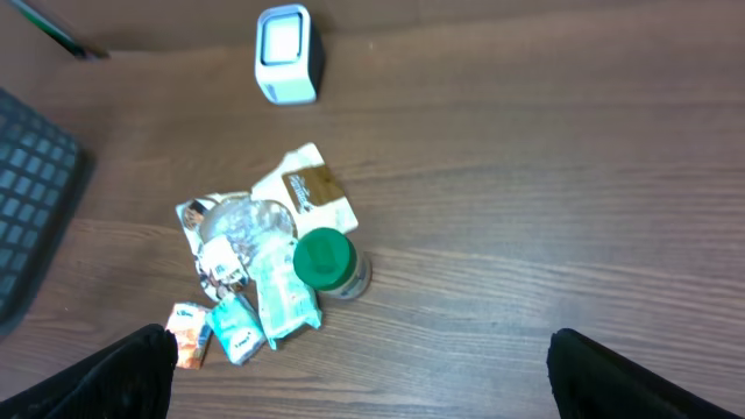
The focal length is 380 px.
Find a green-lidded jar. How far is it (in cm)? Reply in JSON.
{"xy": [332, 265], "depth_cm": 39.4}
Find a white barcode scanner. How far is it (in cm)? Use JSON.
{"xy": [288, 38], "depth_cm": 56.8}
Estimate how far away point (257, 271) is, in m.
0.481
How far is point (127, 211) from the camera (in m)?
0.634
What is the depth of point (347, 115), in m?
0.575
